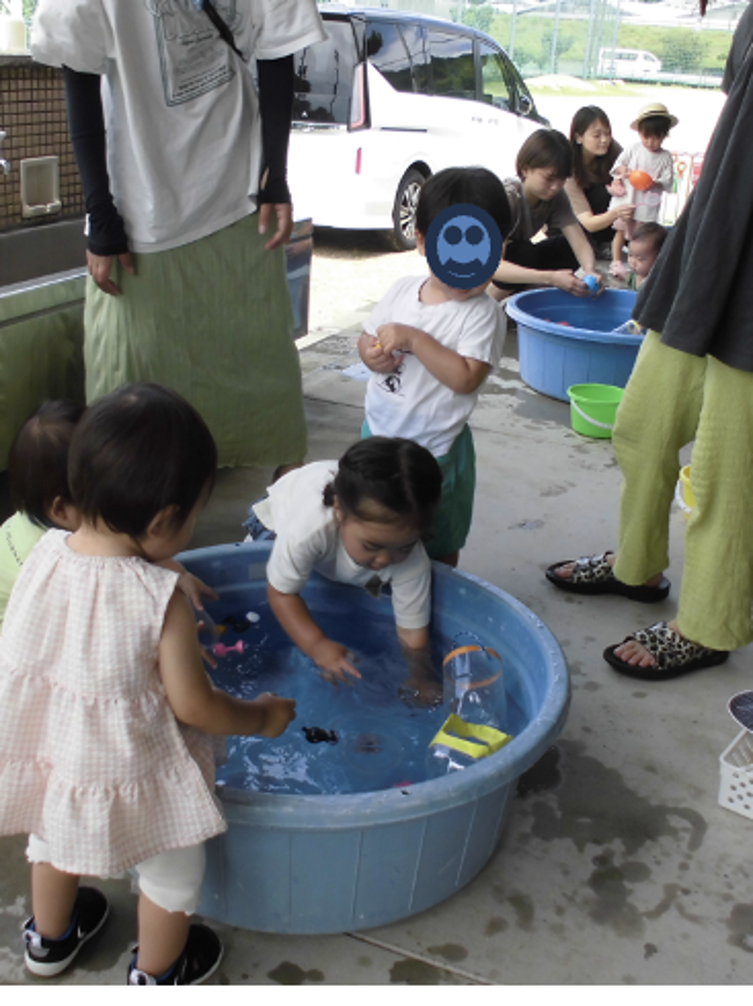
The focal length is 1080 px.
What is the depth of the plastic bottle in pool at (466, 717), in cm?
218.9
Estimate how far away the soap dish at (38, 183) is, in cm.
395.3
